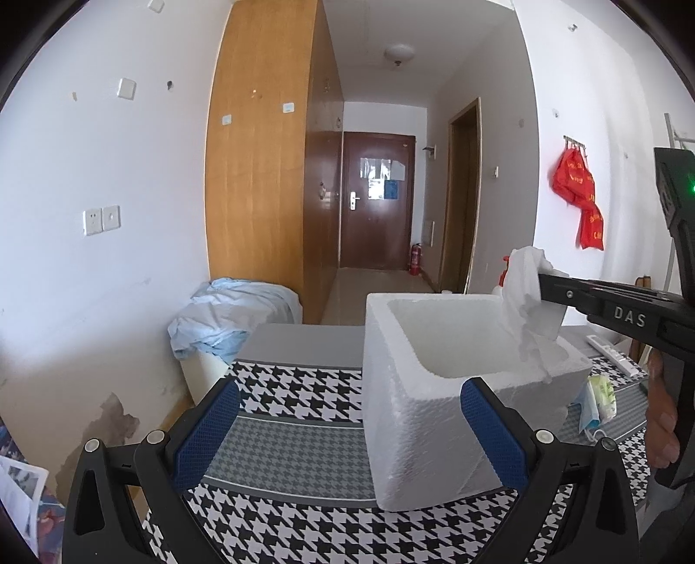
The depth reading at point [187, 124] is ninety-four centimetres.
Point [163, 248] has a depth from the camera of ninety-nine centimetres.
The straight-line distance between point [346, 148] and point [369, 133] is forty centimetres.
